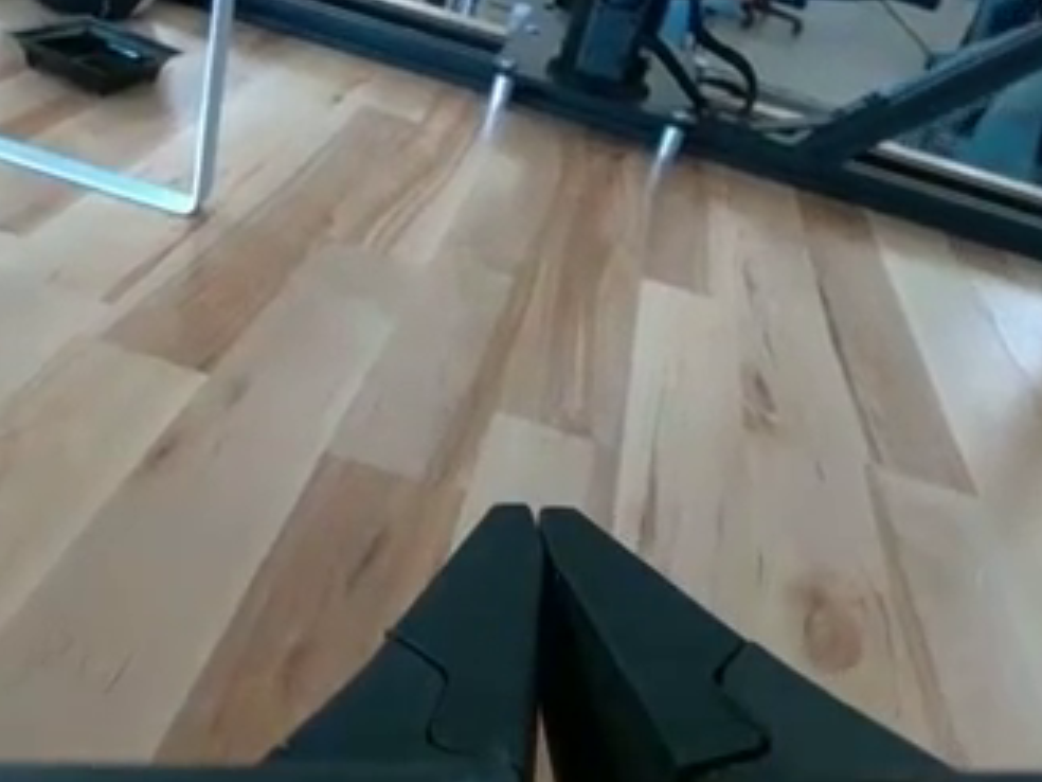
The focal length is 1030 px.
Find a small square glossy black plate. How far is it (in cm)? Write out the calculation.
Location: (106, 58)
Endpoints: (26, 30), (154, 77)
Span in the image = sqrt((154 - 26)^2 + (77 - 30)^2) = 136 px
Actual span ≈ 7.2 cm
Distance = focal length * actual span / span in the image = 1030 * 7.2 / 136 = 54.5 cm
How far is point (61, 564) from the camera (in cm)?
25.4
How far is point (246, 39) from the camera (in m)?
0.642
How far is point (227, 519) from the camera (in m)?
0.281
